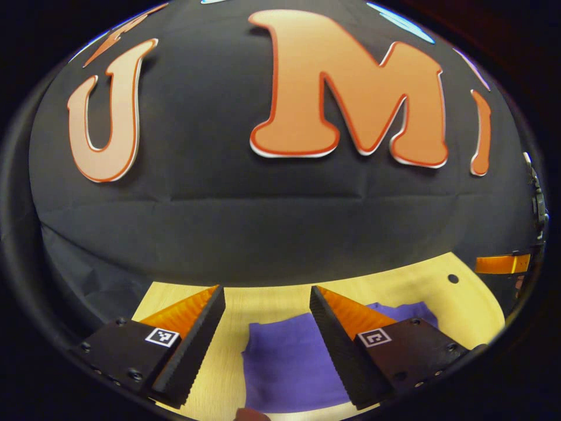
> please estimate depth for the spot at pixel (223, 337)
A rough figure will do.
Looks like 34 centimetres.
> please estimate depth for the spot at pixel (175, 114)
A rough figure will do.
Looks like 21 centimetres.
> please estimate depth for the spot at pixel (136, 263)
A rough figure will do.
Looks like 40 centimetres.
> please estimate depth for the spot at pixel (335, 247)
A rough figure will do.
Looks like 39 centimetres.
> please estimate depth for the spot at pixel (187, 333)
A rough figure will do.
Looks like 7 centimetres.
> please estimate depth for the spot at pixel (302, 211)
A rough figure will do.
Looks like 33 centimetres.
